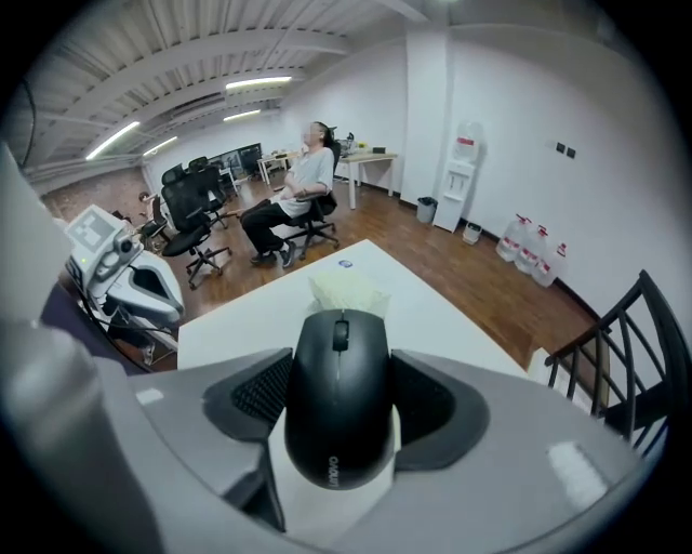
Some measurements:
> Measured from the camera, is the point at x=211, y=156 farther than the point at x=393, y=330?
Yes.
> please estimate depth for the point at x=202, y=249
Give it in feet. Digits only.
6.9
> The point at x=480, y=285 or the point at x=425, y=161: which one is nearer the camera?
point at x=480, y=285
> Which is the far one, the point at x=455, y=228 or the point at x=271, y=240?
point at x=455, y=228
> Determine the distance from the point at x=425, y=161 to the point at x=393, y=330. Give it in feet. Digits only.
7.8
